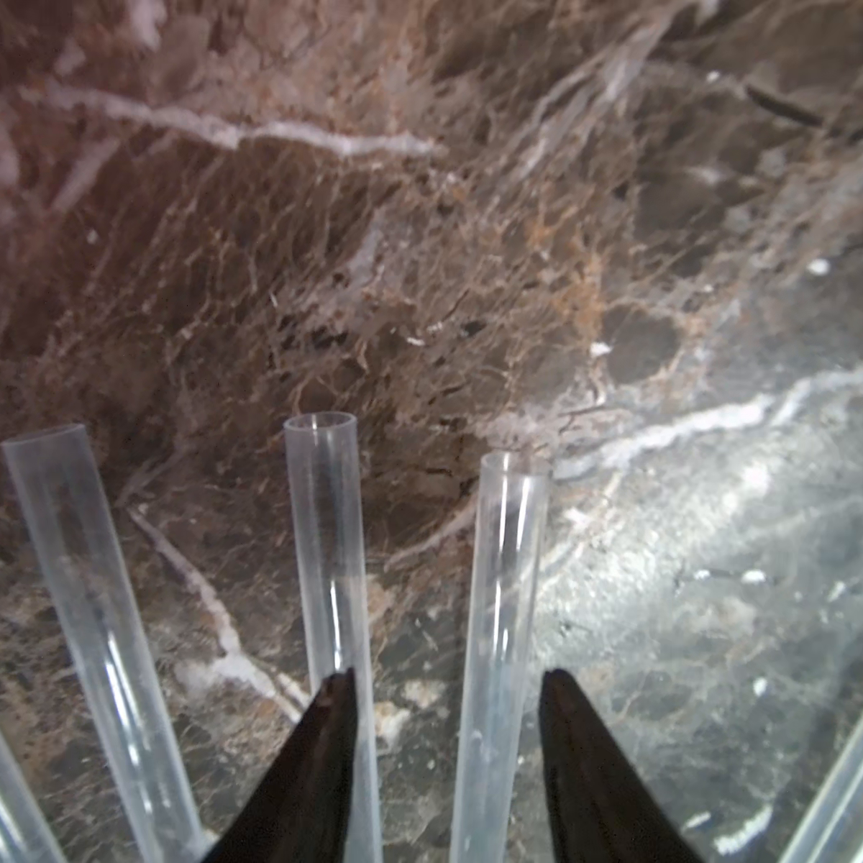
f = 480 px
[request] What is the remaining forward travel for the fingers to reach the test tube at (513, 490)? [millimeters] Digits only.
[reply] 33
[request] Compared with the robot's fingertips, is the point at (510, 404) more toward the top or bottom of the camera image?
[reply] top
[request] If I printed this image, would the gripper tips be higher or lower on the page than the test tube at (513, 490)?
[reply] lower
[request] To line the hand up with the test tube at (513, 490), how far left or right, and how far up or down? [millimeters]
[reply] right by 17 and up by 23
